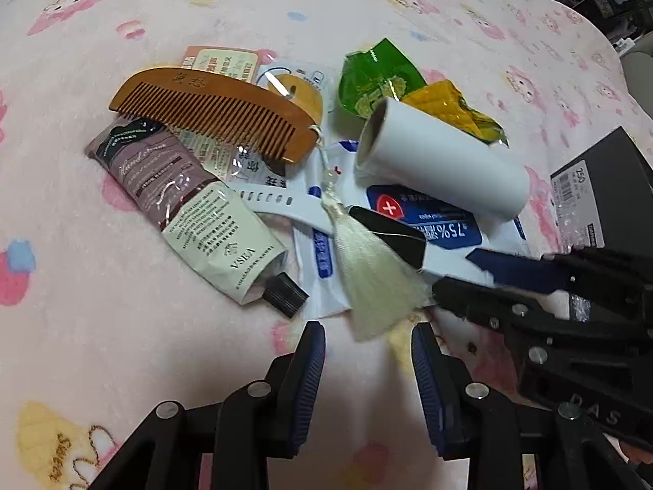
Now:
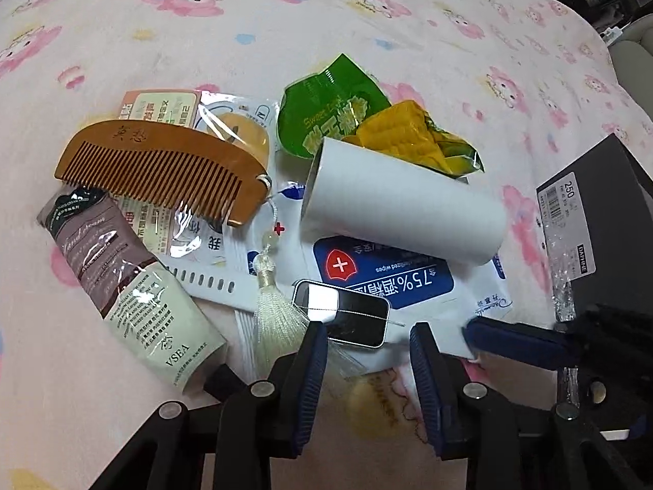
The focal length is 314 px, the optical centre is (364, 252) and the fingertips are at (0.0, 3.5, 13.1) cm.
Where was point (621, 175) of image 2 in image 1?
[630, 168]
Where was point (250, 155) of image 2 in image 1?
[304, 111]
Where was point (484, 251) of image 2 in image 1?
[511, 209]
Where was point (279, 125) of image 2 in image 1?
[340, 87]
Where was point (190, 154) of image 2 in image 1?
[247, 102]
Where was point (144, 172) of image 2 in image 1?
[203, 111]
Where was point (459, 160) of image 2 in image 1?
[491, 131]
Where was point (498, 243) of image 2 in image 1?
[522, 205]
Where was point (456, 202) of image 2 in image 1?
[492, 164]
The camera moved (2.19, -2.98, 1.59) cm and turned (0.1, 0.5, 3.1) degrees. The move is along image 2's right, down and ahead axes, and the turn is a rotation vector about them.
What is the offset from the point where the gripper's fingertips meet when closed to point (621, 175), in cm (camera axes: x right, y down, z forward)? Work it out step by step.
In image 1: (630, 168)
Lens distortion: too large to triangulate
Depth by eye ≈ 18.4 cm
Right of the camera ≈ 20.9 cm
Down from the camera ≈ -6.2 cm
Offset = (right, down, depth) - fingertips = (20.9, -6.2, 18.4) - (0.0, 3.5, 13.1) = (20.9, -9.7, 5.3) cm
Between the fingers? no
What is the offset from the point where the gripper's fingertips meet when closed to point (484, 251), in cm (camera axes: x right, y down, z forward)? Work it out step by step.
In image 1: (511, 209)
Lens distortion: too large to triangulate
Depth by eye ≈ 15.1 cm
Right of the camera ≈ 6.1 cm
Down from the camera ≈ -0.1 cm
Offset = (right, down, depth) - fingertips = (6.1, -0.1, 15.1) - (0.0, 3.5, 13.1) = (6.1, -3.6, 2.0) cm
Between the fingers? no
